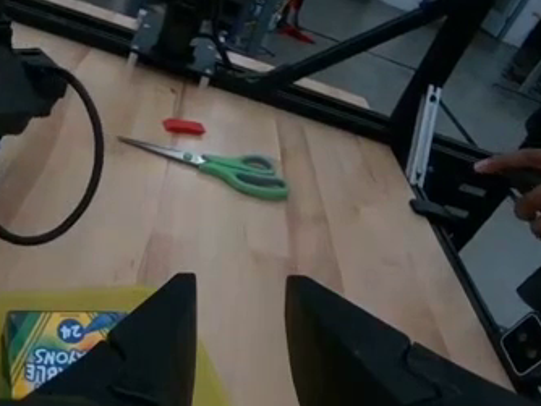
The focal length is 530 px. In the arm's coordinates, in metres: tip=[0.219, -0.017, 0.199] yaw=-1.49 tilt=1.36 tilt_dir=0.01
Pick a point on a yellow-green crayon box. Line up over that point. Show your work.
Yellow-green crayon box: at (46, 337)
Going straight down, the gripper lands: below the picture
Offset right in the picture ≈ -0.046 m
Offset up in the picture ≈ 0.128 m
Picture right, in the arm's axes = (cos(yaw), sin(yaw)) = (cos(-1.49), sin(-1.49)) = (0.081, -0.997)
Picture up, in the arm's axes = (-sin(yaw), cos(yaw)) = (0.997, 0.081)
Move = offset right × picture right + offset up × picture up = -0.046 × (0.081, -0.997) + 0.128 × (0.997, 0.081) = (0.124, 0.056) m
Goal = tip + move = (0.219, -0.017) + (0.124, 0.056) = (0.343, 0.039) m
Length of the move = √(0.124² + 0.056²) = 0.136 m
Lined up to begin with (within 0.02 m)? 0.136 ≥ 0.02, so no
